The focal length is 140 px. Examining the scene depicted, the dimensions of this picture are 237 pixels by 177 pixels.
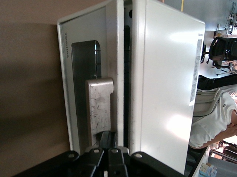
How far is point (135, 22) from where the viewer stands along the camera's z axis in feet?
0.438

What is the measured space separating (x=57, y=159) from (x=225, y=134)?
4.791 feet

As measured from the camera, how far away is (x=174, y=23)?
0.179 metres

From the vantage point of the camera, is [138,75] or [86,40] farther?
[86,40]

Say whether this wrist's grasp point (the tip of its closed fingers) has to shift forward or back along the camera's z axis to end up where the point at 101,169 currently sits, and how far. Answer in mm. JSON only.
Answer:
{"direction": "back", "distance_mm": 47}

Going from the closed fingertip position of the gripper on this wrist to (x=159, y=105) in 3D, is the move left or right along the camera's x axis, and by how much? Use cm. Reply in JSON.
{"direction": "right", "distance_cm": 6.3}

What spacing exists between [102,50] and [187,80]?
0.537 feet

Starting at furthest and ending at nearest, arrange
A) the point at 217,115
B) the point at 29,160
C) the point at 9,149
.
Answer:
the point at 217,115
the point at 29,160
the point at 9,149

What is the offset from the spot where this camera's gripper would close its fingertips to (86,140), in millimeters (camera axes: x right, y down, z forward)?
(-50, 39, 99)

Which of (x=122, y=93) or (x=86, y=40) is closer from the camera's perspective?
(x=122, y=93)

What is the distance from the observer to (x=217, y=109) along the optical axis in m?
1.111

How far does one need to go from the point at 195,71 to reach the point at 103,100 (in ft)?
0.686

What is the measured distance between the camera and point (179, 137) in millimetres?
271

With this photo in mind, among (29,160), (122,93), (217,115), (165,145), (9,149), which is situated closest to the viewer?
(122,93)

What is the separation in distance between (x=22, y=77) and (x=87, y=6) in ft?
0.658

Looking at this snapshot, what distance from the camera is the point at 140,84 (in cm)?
15.3

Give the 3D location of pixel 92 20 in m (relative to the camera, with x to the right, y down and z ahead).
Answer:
(-0.032, -0.081, 0.168)

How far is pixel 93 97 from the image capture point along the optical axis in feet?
0.435

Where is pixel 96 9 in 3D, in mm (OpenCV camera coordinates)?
(-27, -90, 160)

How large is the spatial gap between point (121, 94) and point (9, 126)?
8.99 inches

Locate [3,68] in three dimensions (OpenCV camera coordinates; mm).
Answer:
(-188, -33, 229)

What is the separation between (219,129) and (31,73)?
127.3cm

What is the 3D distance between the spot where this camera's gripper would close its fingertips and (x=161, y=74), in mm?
97

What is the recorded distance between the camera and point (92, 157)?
9.9 centimetres

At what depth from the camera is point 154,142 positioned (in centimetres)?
20.1

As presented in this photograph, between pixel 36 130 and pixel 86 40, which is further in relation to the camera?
pixel 36 130

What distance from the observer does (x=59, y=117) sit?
0.311 m
